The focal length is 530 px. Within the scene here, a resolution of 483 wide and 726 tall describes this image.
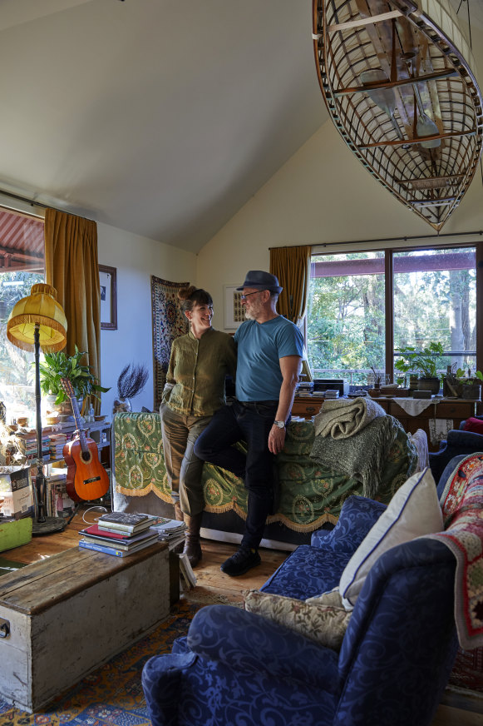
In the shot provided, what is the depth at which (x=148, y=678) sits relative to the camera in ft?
4.50

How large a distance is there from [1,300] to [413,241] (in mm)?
4787

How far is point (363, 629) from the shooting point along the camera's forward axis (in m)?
1.11

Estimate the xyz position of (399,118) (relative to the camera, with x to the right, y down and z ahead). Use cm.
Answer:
(123, -190, 412)

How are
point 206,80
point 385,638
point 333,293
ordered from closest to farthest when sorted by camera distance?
1. point 385,638
2. point 206,80
3. point 333,293

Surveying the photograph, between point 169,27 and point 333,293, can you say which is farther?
point 333,293

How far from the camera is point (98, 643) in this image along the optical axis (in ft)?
6.51

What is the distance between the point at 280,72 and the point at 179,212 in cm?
198

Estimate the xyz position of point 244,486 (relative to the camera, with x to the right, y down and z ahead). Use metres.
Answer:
(0.02, 0.72, 3.11)

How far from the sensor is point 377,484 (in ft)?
8.96

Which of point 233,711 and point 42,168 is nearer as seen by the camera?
point 233,711

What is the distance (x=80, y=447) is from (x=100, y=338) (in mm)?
1673

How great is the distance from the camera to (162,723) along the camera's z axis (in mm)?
1406

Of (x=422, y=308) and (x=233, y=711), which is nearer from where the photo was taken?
(x=233, y=711)

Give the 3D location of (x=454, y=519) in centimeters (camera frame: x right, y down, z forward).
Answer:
(56, 42, 141)

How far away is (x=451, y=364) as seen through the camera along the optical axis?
6.55m

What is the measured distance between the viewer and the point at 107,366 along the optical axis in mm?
5859

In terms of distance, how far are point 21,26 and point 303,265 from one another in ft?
14.2

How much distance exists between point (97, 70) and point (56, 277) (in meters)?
1.80

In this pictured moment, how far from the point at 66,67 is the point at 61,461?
3188 mm

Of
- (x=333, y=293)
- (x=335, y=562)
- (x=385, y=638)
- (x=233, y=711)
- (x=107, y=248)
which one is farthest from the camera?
(x=333, y=293)

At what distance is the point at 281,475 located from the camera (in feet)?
10.1

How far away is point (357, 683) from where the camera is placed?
3.65 feet
